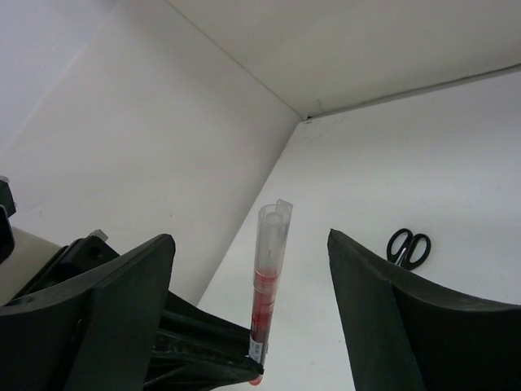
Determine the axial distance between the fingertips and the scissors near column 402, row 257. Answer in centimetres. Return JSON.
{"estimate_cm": 14.7}
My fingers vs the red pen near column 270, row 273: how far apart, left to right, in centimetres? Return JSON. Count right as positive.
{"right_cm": 0.9}
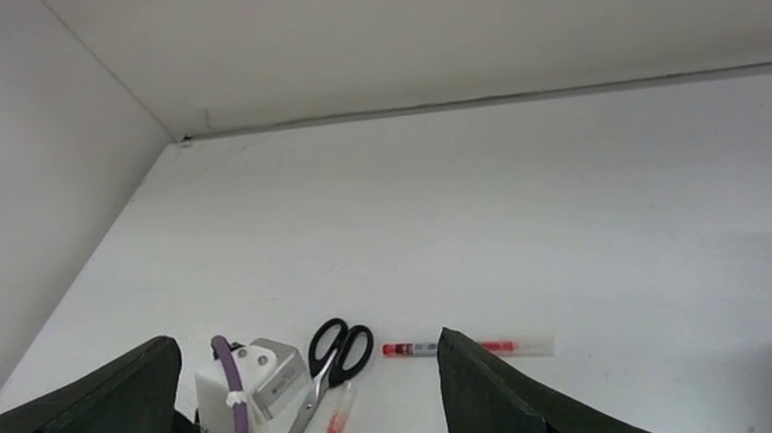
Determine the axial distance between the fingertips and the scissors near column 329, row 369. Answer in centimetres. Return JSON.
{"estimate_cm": 17.3}
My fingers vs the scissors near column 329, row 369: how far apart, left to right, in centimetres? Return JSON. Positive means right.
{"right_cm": 0.8}
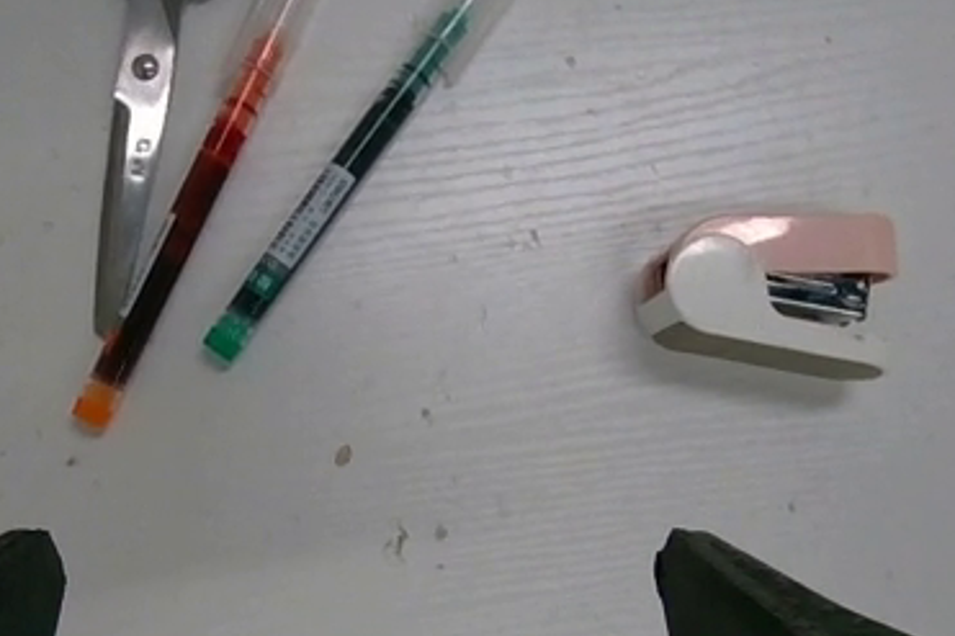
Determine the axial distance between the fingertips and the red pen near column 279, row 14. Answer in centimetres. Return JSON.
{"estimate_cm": 17.6}
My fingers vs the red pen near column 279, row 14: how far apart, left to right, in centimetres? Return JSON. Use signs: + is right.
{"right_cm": -2.5}
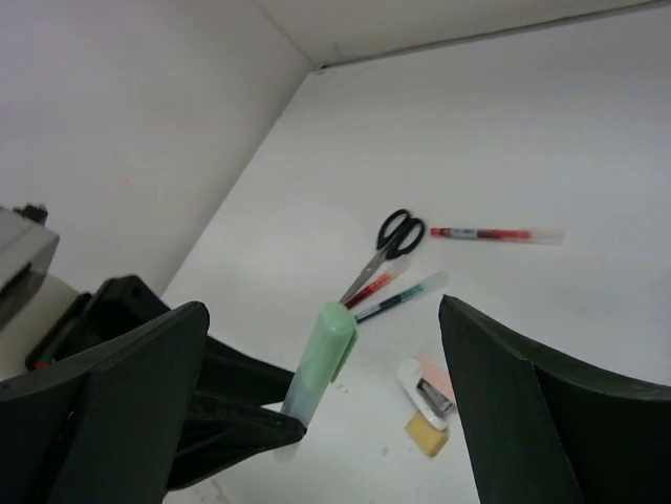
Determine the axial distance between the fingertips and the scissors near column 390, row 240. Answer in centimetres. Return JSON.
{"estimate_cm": 25.5}
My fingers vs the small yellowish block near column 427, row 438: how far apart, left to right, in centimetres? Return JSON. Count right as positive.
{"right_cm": 8.3}
